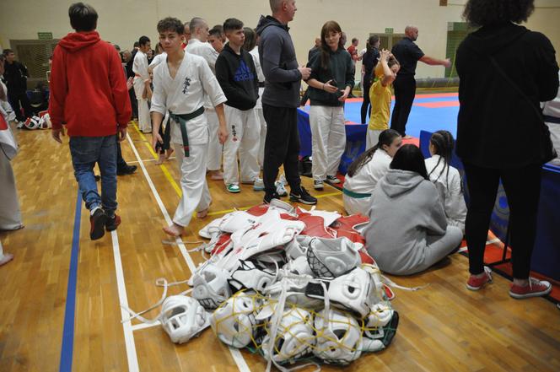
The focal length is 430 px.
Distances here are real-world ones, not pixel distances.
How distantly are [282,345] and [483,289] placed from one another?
143cm

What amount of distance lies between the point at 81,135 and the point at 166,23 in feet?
3.44

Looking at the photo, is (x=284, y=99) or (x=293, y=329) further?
(x=284, y=99)

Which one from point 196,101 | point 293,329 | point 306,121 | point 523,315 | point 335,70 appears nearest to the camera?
point 293,329

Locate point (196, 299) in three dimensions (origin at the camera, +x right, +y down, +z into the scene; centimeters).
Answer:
(-48, 64, 247)

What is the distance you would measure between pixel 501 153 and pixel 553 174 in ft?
2.37

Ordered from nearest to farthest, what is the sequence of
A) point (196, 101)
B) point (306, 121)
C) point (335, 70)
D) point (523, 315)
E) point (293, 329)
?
point (293, 329) < point (523, 315) < point (196, 101) < point (335, 70) < point (306, 121)

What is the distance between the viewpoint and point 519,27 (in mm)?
2148

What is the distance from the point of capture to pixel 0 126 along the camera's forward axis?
11.1 ft

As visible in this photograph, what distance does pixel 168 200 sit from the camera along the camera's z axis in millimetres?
4586

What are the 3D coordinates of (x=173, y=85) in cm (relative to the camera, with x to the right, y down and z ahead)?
(-83, -78, 338)

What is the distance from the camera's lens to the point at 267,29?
363 cm

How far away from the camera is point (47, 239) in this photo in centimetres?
364

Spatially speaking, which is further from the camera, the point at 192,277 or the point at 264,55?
the point at 264,55

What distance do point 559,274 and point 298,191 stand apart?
89.7 inches

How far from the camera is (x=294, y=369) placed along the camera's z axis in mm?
2064

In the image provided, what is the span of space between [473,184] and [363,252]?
806 mm

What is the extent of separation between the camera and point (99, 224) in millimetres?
3227

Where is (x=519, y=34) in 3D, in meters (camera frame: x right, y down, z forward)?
(1.18, -0.75, 2.13)

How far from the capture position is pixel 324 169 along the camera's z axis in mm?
4684

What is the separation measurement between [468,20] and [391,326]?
1.67 metres

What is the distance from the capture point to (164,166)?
19.6 ft

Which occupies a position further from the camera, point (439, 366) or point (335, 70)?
point (335, 70)
